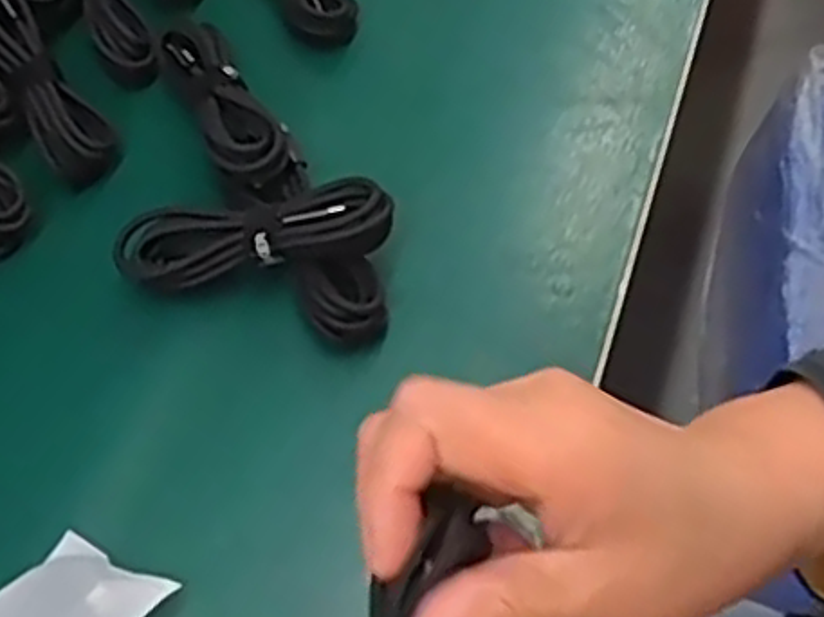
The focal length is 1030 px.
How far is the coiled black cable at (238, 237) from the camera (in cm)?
42.3
